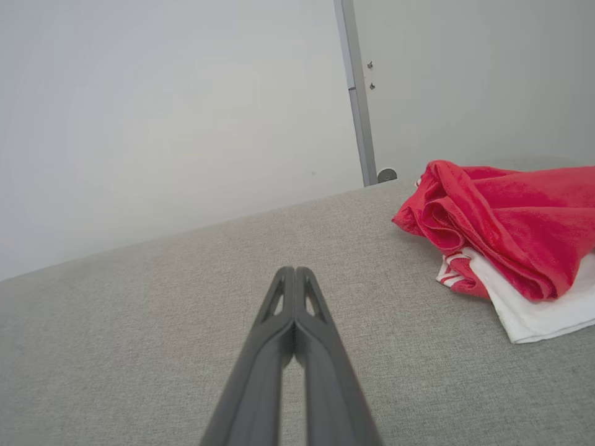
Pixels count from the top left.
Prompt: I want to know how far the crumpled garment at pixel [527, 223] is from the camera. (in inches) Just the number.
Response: 9

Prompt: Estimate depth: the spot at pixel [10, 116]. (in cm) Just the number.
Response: 50

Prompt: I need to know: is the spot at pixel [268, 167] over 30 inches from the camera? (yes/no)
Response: no

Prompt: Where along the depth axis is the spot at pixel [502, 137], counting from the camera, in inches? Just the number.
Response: 25

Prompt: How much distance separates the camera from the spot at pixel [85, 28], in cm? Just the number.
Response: 45

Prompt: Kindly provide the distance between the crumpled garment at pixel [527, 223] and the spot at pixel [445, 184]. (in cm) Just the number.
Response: 7

